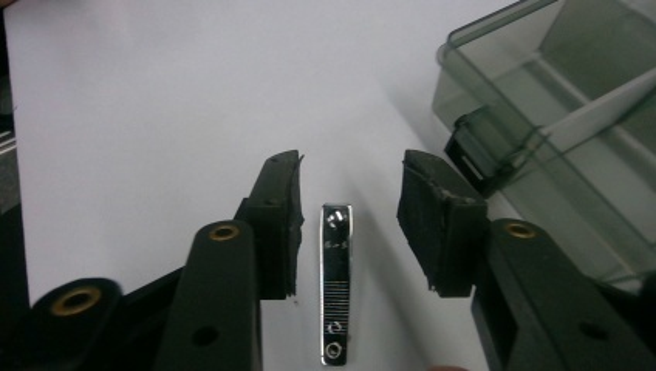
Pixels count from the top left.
> Could you tell me how far apart the nail clipper at (334, 282) and point (430, 110) really are?
They're about 9.1 centimeters apart.
> Could you tell me how far apart point (172, 124) and point (56, 39) really are?
They're about 11.4 centimeters apart.
> Could you tell me how far apart point (56, 184) and point (174, 153) really are?
They're about 5.9 centimeters apart.
